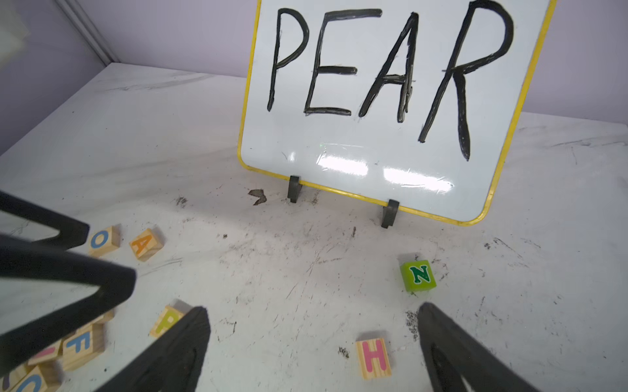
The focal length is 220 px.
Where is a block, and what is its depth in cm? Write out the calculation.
Location: (146, 244)
Edge pixels: (137, 236), (153, 255)
Size in the image = √((153 - 137)² + (255 - 236)²) = 25 px
Real size ≈ 3.3 cm
Depth = focal length × real size / size in the image = 220 × 3.3 / 25 = 29.0 cm
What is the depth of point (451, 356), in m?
0.073
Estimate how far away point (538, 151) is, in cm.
36.4
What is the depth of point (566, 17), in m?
0.324
